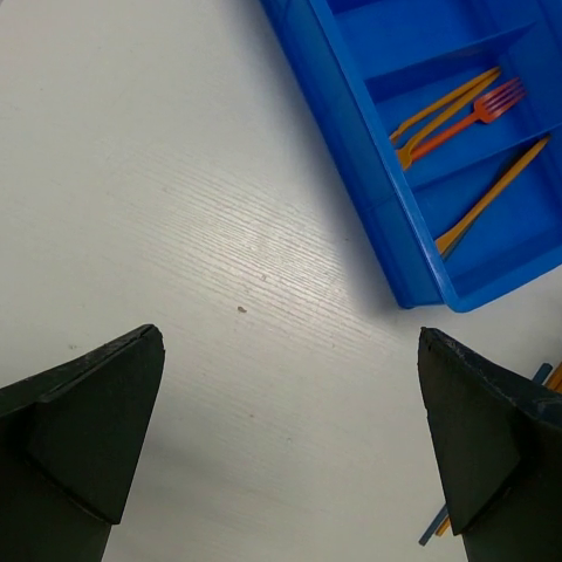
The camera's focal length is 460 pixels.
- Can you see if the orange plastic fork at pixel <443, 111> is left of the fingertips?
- nope
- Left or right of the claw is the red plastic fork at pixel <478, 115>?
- right
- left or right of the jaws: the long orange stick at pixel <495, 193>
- right
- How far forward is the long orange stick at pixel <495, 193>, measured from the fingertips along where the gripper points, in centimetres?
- 22.3 centimetres
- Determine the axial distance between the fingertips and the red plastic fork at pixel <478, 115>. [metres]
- 0.289 metres
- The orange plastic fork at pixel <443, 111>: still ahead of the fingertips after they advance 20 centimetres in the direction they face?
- yep
